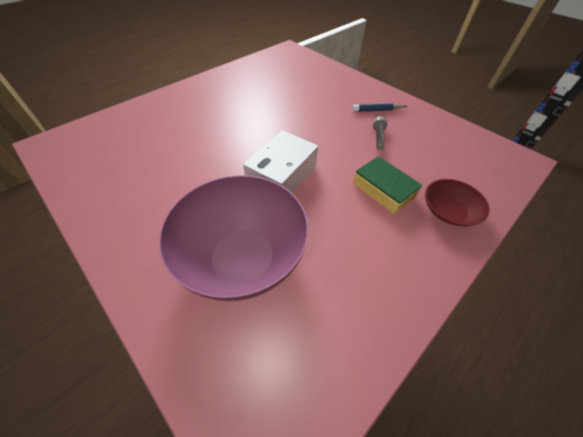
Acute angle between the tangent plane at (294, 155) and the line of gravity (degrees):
90
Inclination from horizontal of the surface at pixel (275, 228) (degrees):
44
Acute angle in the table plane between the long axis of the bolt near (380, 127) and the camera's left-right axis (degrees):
80
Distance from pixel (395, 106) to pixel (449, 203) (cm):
29
